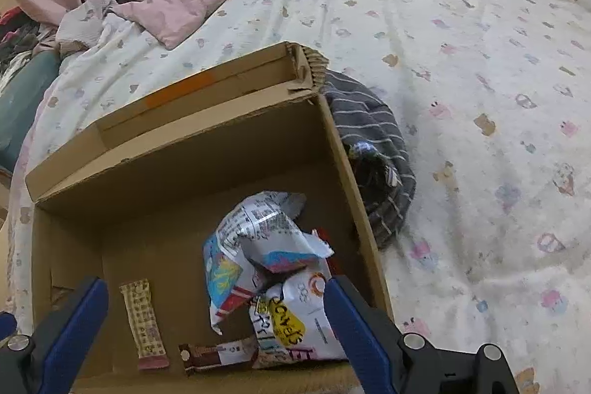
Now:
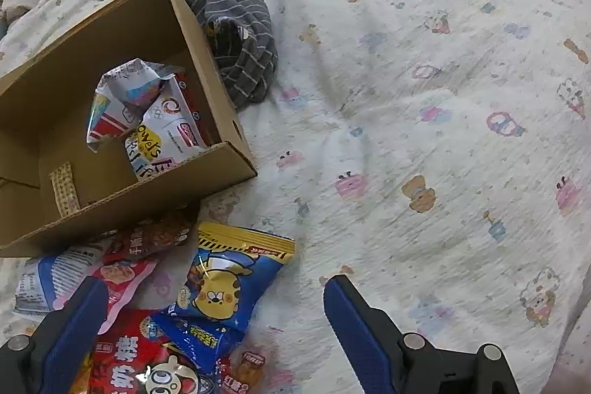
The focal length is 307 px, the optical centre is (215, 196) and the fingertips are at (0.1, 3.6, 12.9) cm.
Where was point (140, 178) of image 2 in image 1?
[265, 355]
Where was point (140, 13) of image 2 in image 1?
[274, 126]
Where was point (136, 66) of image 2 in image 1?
[279, 222]
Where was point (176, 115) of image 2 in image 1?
[324, 296]
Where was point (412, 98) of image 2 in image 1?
[535, 275]
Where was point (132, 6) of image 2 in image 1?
[268, 118]
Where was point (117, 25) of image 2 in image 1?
[240, 134]
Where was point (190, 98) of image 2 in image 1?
[334, 264]
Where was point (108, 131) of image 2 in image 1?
[234, 305]
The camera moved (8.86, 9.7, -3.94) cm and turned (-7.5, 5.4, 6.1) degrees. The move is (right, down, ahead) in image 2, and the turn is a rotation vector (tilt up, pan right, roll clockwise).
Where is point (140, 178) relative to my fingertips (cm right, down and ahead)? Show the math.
Match in image 1: (265, 355)
Lens distortion: too large to triangulate
Depth by eye ≈ 25.0 cm
Right of the camera = (x − centre x) × depth / focal length = (140 − 215) × 25.0 / 307 = -6.1 cm
Down from the camera = (y − centre y) × depth / focal length = (178 − 196) × 25.0 / 307 = -1.5 cm
Offset = (right, down, depth) − fingertips = (-6.1, -1.5, 25.0) − (0.1, 3.6, 12.9) = (-6.2, -5.1, 12.1) cm
If I closed now, would that point be between the fingertips? no
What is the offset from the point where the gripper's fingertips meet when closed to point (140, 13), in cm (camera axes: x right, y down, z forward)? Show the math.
Match in image 1: (274, 126)
Lens distortion: too large to triangulate
Depth by eye ≈ 25.6 cm
Right of the camera ≈ -7.4 cm
Down from the camera ≈ -17.9 cm
Offset = (right, down, depth) − fingertips = (-7.4, -17.9, 25.6) − (0.1, 3.6, 12.9) = (-7.5, -21.5, 12.7) cm
If I closed now, would that point be between the fingertips? no
